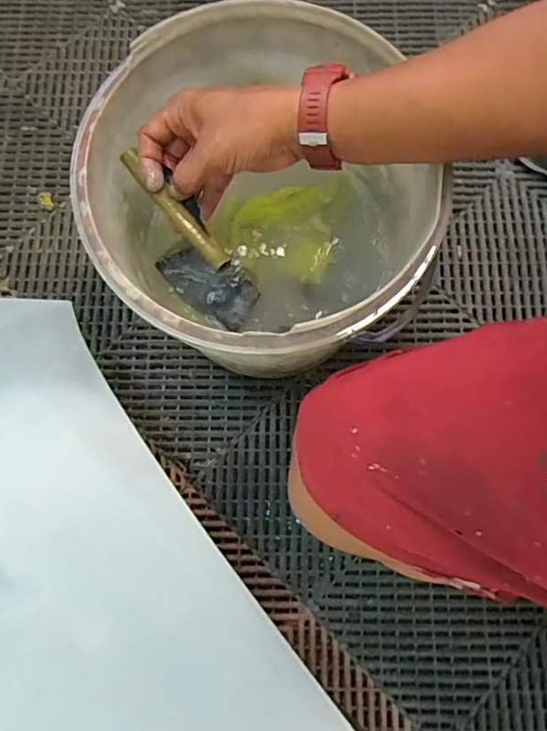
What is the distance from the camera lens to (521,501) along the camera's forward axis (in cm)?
33.3

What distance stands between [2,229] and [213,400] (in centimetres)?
37.8

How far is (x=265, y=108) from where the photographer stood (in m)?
0.378

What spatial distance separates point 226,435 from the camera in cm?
68.4

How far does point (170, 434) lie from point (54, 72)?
56.0 centimetres

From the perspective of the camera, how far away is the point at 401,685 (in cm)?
63.0

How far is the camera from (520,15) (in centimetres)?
30.8

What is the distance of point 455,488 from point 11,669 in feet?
1.057

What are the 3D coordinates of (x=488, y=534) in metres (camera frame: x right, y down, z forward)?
(0.134, 0.104, 0.339)

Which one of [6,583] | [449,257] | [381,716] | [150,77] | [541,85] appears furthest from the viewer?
[449,257]

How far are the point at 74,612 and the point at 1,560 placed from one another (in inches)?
2.63

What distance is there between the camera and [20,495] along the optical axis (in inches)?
17.61

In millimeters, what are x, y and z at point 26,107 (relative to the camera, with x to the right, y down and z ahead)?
(-357, -374, 762)

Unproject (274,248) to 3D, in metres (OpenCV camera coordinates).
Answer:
(0.001, -0.131, 0.588)

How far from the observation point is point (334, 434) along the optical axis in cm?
36.8

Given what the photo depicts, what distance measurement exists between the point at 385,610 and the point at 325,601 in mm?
70

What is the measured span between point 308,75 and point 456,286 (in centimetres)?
40.5

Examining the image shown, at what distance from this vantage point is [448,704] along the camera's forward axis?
2.041 ft

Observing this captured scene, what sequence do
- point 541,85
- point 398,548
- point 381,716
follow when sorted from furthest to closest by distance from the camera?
point 381,716, point 398,548, point 541,85

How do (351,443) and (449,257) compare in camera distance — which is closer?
(351,443)

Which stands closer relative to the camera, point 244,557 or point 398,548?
point 398,548

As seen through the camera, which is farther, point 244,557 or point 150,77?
point 244,557

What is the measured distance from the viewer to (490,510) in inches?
13.25
